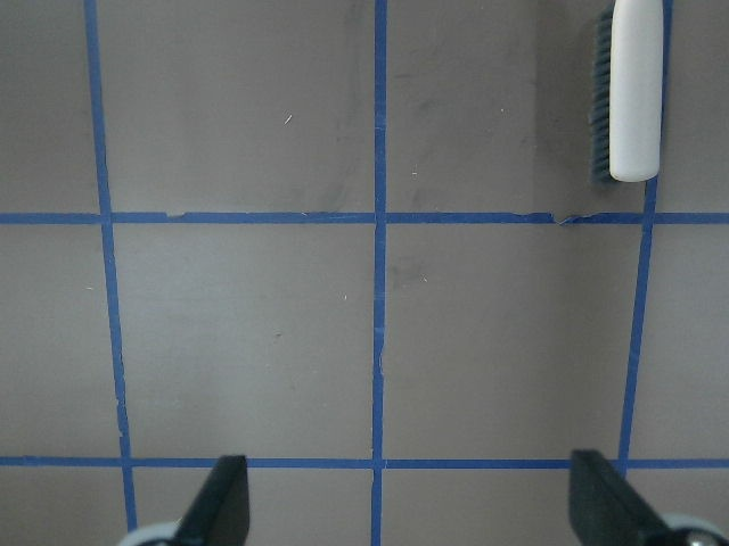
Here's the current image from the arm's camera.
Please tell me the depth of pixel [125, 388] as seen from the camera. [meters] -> Depth: 0.506 m.
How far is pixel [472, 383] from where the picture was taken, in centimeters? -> 50.0 cm, roughly.
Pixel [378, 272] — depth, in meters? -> Depth: 0.480 m.
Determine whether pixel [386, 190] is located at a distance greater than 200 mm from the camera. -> yep
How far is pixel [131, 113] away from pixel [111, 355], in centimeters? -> Best guess: 22.4 cm.
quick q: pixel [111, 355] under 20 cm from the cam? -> nope
